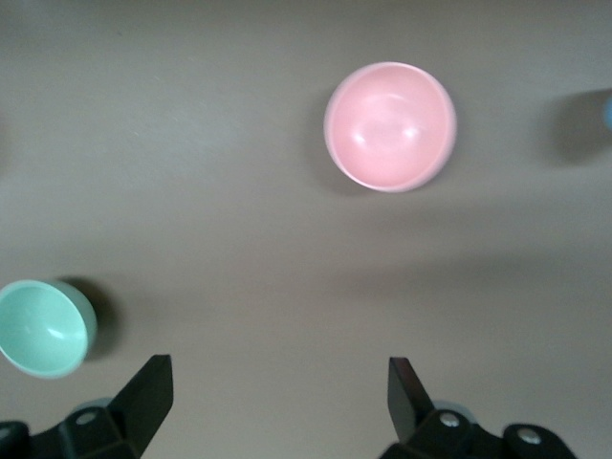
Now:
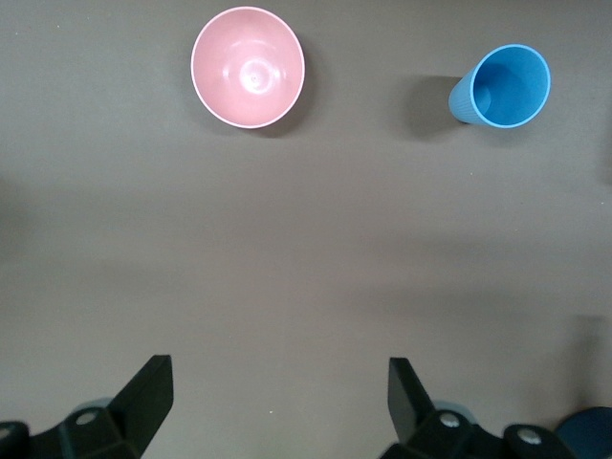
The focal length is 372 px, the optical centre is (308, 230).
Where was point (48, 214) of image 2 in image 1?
[186, 306]
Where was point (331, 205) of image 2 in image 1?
[483, 250]
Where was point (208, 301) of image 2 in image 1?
[361, 370]
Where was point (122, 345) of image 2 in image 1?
[275, 427]
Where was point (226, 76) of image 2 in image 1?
[357, 135]
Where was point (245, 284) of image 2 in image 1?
[398, 347]
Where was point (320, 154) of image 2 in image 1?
[465, 198]
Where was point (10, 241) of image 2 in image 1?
[152, 338]
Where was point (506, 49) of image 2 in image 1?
out of view
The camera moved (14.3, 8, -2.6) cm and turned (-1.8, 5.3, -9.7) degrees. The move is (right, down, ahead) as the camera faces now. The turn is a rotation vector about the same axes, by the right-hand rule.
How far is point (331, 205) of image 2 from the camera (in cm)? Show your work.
In image 1: (483, 250)
Lens distortion: small
Without the rotation = (483, 250) rotated by (1.8, -5.3, 9.7) degrees = (438, 263)
Disparity in x = 438 - 331 = 107 px
Pixels from centre = 438 - 308 = 130 px
Depth = (focal length × move right - pixels from centre × move ahead) / disparity = (372 × 14.3 - 130 × (-2.6)) / 107 = (5319.6 - (-338)) / 107 = 5657.6 / 107 = 52.9 cm
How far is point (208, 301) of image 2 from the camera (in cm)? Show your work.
In image 1: (361, 370)
Lens distortion: small
Without the rotation = (361, 370) rotated by (1.8, -5.3, 9.7) degrees = (303, 360)
Disparity in x = 303 - 208 = 95 px
Pixels from centre = 303 - 308 = -5 px
Depth = (focal length × move right - pixels from centre × move ahead) / disparity = (372 × 14.3 - (-5) × (-2.6)) / 95 = (5319.6 - 13) / 95 = 5306.6 / 95 = 55.9 cm
